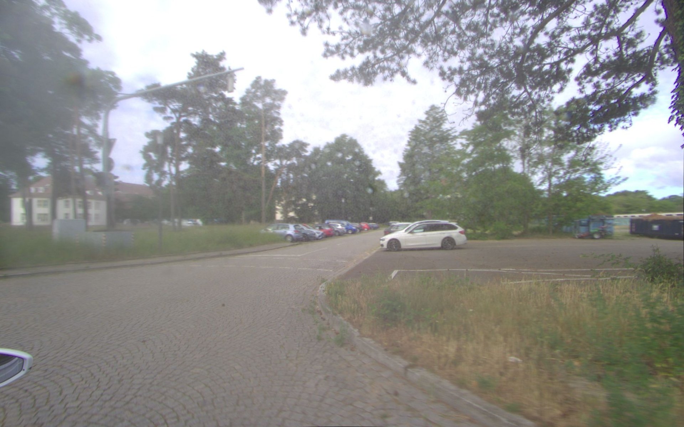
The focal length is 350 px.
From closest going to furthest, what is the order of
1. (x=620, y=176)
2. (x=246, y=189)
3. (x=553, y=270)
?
(x=553, y=270)
(x=620, y=176)
(x=246, y=189)

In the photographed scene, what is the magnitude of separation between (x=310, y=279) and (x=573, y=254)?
1112cm

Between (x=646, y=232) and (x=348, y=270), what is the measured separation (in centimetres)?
3239

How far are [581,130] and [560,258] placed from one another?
442 cm

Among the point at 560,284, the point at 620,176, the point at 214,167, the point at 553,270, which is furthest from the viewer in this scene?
the point at 214,167

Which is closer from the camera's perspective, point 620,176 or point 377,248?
point 377,248

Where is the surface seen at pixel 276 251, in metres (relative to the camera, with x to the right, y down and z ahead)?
(-3.59, 1.63, 18.97)

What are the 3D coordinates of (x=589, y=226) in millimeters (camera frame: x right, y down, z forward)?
(19198, 488, 27137)

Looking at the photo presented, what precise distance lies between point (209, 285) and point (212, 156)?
866 inches

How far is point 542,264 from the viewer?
11.4m

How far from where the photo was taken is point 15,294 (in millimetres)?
7401

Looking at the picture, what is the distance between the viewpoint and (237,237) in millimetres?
20433

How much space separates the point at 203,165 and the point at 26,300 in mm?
25988

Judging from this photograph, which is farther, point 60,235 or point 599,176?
point 599,176

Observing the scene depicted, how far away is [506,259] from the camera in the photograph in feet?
42.2

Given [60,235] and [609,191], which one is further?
[609,191]

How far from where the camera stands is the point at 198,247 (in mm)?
17519

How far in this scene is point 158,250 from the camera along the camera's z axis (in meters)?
15.6

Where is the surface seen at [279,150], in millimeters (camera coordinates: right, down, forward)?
(-13532, -14549, 75674)

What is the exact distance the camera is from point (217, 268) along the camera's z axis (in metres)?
11.4

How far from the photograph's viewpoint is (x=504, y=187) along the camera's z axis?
26.5 m

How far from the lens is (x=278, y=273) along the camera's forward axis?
10547 millimetres

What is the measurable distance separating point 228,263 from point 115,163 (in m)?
7.10
